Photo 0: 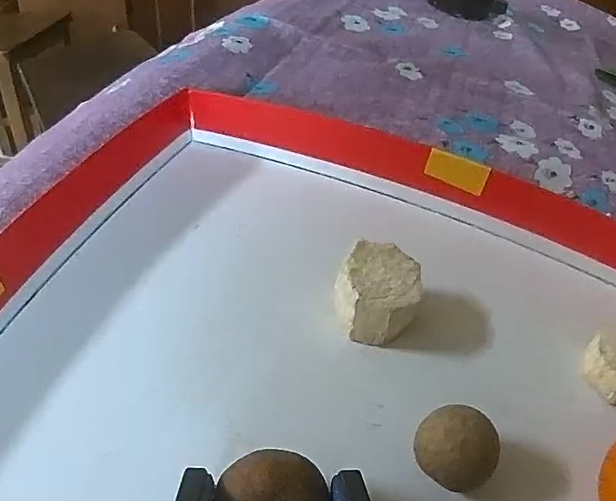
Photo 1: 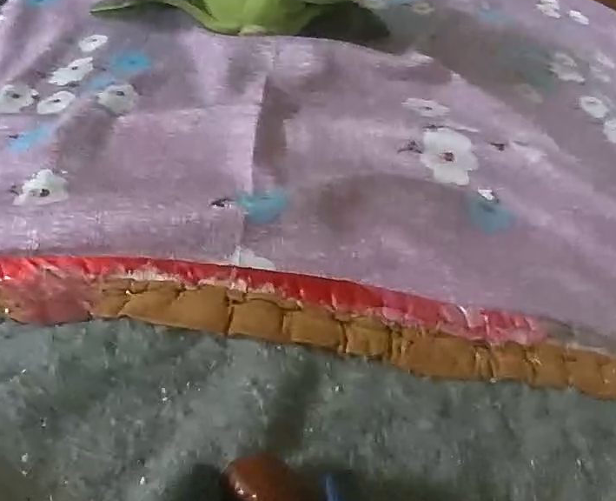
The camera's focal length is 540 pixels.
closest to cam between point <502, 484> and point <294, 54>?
point <502, 484>
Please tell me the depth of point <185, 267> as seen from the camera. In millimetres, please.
157
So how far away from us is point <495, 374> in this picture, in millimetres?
147
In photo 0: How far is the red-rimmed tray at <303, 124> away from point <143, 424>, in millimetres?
142
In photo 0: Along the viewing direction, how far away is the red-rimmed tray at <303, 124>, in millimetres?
228
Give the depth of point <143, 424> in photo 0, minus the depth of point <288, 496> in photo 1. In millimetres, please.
32
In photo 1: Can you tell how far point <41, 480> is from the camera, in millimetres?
113
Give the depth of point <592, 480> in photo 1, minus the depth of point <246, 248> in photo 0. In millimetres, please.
-67
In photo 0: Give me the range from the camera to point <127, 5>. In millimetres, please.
1306
